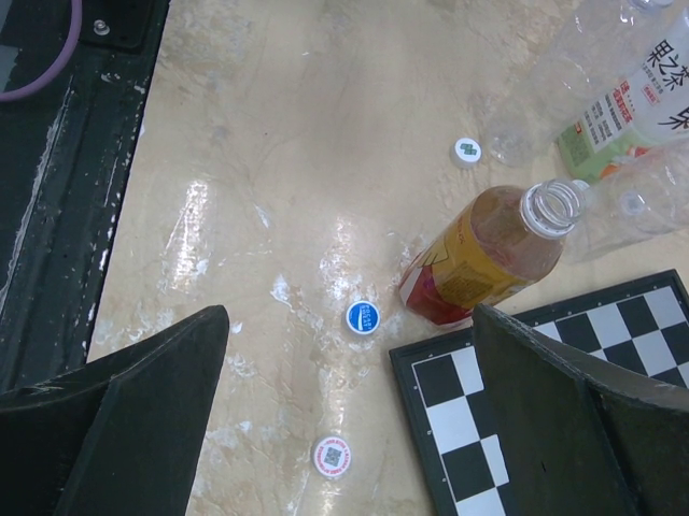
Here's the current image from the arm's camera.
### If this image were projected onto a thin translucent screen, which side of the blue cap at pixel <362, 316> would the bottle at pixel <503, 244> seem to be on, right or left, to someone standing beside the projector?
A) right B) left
A)

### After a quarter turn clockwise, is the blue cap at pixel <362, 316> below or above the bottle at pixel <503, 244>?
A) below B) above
B)

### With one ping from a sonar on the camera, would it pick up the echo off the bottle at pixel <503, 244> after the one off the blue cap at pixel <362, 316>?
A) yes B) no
B)

